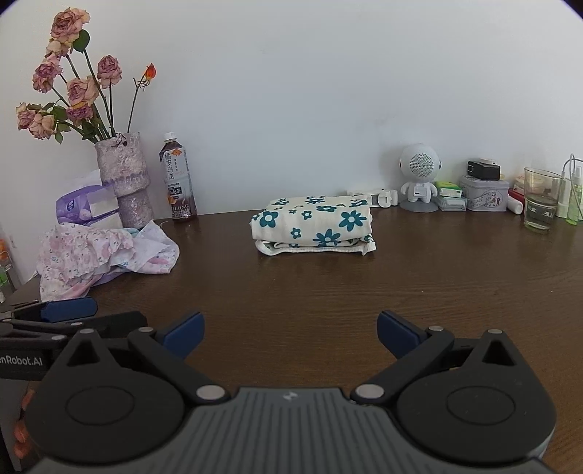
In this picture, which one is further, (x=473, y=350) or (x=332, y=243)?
(x=332, y=243)

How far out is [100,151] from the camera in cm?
51.1

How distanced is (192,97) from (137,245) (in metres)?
0.39

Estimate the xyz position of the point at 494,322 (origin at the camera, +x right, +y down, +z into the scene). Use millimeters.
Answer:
(196, 73, 201)

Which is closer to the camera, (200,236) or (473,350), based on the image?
(473,350)

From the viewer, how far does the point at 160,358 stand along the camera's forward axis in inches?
2.64

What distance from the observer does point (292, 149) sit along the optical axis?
0.57 meters

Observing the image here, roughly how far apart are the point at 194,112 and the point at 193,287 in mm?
446

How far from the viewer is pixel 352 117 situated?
521 mm

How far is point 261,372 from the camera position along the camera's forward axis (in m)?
0.20

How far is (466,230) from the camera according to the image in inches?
15.44

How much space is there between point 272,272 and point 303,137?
34.3 cm

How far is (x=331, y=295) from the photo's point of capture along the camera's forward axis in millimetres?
289

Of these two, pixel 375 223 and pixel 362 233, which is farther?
pixel 375 223

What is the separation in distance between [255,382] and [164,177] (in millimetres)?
539

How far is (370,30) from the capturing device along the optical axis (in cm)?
42.7

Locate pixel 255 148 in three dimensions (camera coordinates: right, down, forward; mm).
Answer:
(-80, -220, 581)

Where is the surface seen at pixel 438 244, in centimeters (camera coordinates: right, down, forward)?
(21.8, -0.3, 36.2)

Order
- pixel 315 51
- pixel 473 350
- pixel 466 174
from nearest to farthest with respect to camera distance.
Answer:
pixel 473 350 < pixel 315 51 < pixel 466 174

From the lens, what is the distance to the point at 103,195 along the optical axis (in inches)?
19.29

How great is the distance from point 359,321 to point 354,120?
0.44 meters

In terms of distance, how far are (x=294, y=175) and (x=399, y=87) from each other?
0.31m

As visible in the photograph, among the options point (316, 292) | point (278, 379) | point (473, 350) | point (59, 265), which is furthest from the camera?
point (59, 265)
